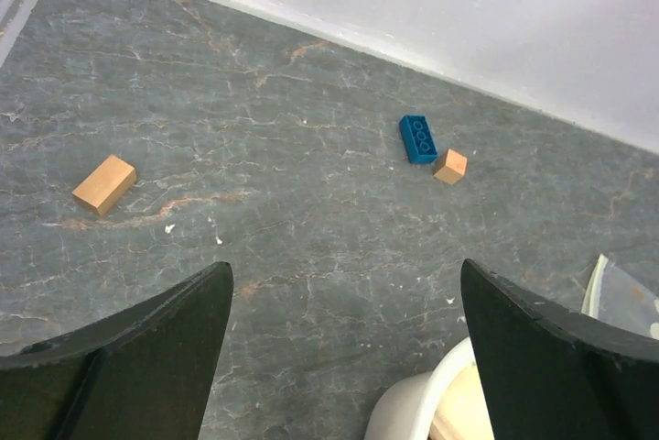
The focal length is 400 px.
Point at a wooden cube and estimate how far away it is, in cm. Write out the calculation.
Position in the image: (105, 185)
Endpoints: (84, 207), (127, 164)
Span in the image = √((127 - 84)² + (207 - 164)²) = 61 px
Real span ≈ 5.2 cm
Distance from the camera = focal length · real span / span in the image = 400 · 5.2 / 61 = 34.1 cm
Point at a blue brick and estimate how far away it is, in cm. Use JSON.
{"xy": [415, 128], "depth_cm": 51.9}
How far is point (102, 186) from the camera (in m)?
0.35
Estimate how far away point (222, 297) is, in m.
0.14
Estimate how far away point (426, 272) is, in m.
0.46
